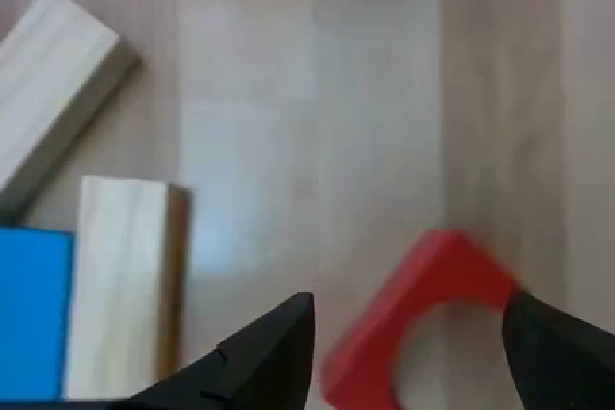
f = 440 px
The side of the gripper that the red arch block seen at (448, 272) is on is the right.
The side of the gripper that the long blue brick seen at (15, 361) is on is the left.
In the gripper frame, the vertical correction needed to align with the long blue brick seen at (15, 361) is 0.8 inches down.
